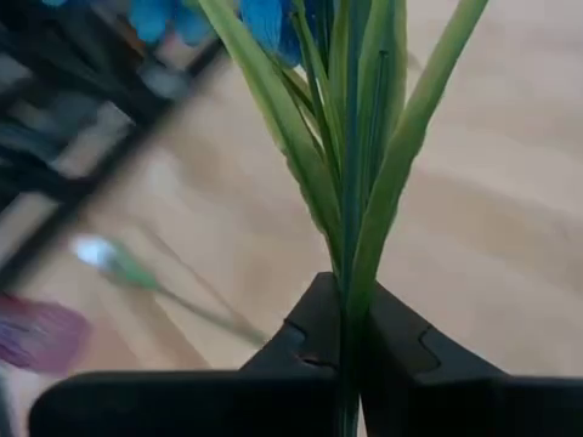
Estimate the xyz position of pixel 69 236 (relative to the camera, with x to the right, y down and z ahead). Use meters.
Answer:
(-0.303, 0.024, 0.552)

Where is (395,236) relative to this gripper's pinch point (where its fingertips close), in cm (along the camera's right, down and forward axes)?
(6.8, -0.5, 20.6)

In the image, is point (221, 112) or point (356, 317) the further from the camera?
point (221, 112)

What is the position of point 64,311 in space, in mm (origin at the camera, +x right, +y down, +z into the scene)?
(-261, 108, 465)

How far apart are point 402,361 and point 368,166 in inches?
1.82

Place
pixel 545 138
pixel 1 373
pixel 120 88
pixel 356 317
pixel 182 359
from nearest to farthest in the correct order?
pixel 356 317
pixel 545 138
pixel 182 359
pixel 1 373
pixel 120 88

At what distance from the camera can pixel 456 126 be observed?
1.121 ft

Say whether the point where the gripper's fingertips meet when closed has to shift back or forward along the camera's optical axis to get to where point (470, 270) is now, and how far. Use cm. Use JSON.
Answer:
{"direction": "forward", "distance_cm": 16.4}

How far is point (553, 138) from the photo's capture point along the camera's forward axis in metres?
0.29

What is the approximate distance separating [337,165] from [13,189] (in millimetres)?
556

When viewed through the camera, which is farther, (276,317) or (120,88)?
(120,88)

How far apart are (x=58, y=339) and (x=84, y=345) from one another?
46 mm

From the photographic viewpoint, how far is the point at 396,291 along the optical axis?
289 mm

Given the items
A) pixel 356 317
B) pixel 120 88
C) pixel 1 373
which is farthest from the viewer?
pixel 120 88

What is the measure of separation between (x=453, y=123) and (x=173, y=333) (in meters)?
0.32

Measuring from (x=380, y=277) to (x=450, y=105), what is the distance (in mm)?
180

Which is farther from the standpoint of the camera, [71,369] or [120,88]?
[120,88]

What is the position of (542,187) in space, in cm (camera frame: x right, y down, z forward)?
(18.5, -2.3, 27.9)

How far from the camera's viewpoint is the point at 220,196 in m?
0.44

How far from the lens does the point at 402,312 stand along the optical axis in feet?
0.26

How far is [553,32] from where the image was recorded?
0.35 m

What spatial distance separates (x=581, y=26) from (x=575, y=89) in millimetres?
79

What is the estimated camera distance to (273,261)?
0.36 metres

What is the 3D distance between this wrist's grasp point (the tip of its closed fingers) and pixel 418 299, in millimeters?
191

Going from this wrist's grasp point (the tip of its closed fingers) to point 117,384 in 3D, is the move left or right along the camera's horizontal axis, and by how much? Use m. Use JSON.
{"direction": "left", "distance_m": 0.032}

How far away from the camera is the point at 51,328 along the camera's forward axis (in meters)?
0.46

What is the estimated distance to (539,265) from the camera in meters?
0.25
